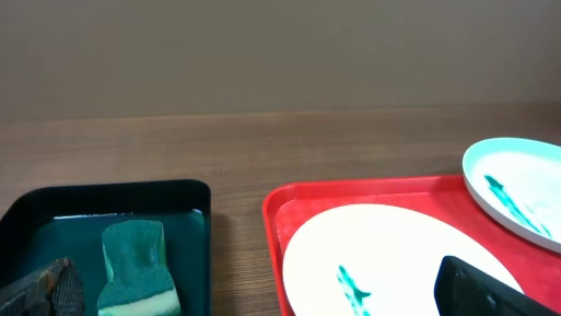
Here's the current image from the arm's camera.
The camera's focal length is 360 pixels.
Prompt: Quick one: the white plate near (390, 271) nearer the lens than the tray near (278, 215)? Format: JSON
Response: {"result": true}

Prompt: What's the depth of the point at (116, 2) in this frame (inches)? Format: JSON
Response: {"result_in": 19.0}

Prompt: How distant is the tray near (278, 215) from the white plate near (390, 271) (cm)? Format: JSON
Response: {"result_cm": 12.3}

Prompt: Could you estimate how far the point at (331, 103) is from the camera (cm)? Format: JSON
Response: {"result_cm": 63.4}

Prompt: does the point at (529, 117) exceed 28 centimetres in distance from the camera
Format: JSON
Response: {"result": true}

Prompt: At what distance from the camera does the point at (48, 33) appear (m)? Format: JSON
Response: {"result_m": 0.486}

